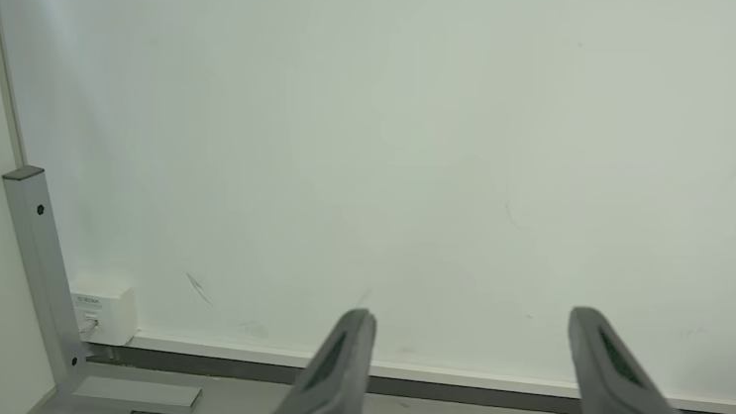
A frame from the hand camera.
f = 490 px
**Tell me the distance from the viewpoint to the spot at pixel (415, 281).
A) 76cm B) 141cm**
A

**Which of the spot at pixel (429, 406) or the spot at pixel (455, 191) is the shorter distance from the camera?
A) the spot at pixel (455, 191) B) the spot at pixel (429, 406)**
A

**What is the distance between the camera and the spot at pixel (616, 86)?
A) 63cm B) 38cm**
A

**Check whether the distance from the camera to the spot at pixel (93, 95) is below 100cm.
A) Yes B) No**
A

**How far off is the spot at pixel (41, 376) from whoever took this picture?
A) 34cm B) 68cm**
B

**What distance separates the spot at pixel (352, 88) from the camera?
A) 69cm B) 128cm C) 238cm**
A

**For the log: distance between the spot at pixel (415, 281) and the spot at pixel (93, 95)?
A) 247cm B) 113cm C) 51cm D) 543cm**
C

